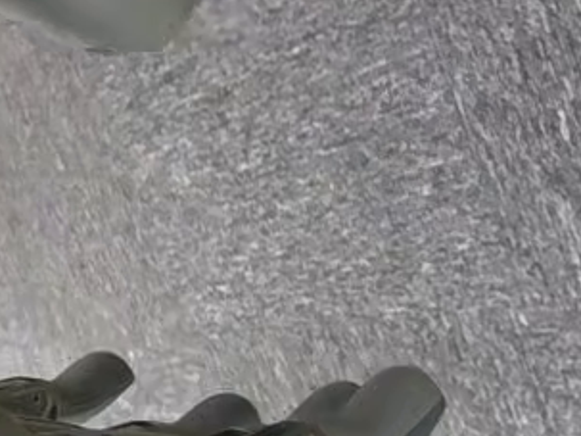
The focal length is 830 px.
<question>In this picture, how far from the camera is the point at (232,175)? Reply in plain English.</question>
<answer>Relative to the camera, the point at (232,175) sits at a depth of 99 cm.</answer>
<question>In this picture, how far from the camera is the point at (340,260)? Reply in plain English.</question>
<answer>Relative to the camera, the point at (340,260) sits at a depth of 91 cm.</answer>
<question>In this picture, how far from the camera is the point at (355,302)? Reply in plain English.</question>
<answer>Relative to the camera, the point at (355,302) sits at a depth of 91 cm.</answer>
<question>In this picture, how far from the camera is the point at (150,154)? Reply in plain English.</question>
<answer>Relative to the camera, the point at (150,154) sits at a depth of 108 cm.</answer>
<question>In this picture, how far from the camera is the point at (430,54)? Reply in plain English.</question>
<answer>Relative to the camera, the point at (430,54) sits at a depth of 75 cm.</answer>
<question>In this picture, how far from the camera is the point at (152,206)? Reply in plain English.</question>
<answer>Relative to the camera, the point at (152,206) sits at a depth of 112 cm.</answer>
